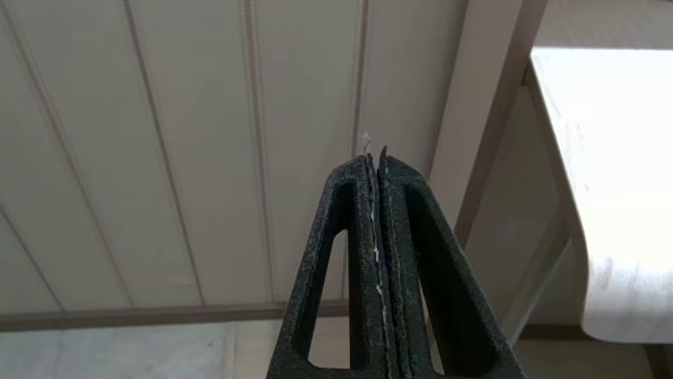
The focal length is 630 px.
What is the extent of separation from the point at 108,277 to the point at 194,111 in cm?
43.4

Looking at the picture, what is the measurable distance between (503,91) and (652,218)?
170 millimetres

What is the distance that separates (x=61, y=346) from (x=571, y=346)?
0.941 m

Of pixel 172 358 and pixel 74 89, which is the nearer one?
pixel 74 89

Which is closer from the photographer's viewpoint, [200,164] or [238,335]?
[200,164]

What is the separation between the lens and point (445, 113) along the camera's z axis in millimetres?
790

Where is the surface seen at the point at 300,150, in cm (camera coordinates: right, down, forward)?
(-5.3, -5.1, 84.3)

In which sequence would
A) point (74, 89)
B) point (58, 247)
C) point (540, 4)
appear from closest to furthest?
point (540, 4), point (74, 89), point (58, 247)

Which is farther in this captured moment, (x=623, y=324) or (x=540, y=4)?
(x=540, y=4)

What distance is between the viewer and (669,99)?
46.0 cm

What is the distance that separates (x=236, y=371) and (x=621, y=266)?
85.3 cm

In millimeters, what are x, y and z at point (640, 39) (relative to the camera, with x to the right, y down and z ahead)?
(240, -118, 507)

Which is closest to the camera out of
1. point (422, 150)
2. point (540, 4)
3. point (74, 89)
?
point (540, 4)

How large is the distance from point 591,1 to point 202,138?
19.33 inches

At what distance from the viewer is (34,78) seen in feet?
2.391

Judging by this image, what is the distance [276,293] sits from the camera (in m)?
1.123

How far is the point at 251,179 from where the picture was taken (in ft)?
2.899

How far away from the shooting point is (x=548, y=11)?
1.735 ft

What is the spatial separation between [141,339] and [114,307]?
77 millimetres

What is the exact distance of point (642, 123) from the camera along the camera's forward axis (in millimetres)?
443

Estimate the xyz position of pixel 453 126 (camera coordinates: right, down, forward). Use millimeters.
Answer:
(129, -71, 720)

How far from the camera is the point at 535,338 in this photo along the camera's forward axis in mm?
1168

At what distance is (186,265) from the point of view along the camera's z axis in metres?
1.045
